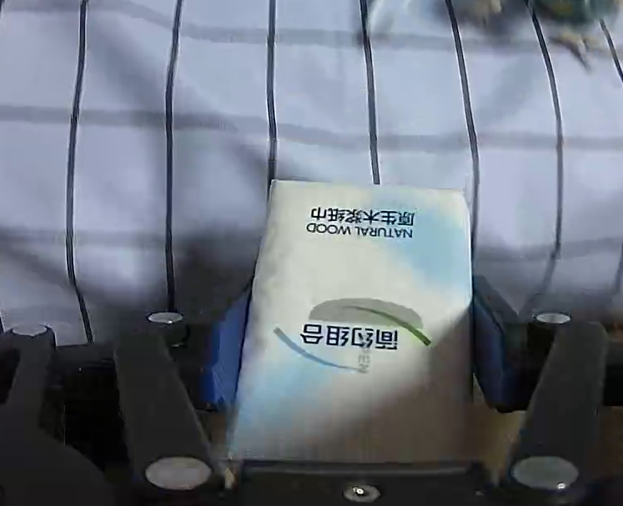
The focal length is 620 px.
In this image, is the point at <293, 33> over 20 in away from the camera? Yes or no?

no

In this image, is the point at <289, 91> over 3.6 in away from the camera? Yes or no?

yes

In this image, is the point at <539, 148> over 10 in away from the camera? Yes or no?

no

In this image, is the point at <412, 363> over 10 in away from the camera? Yes or no?

no

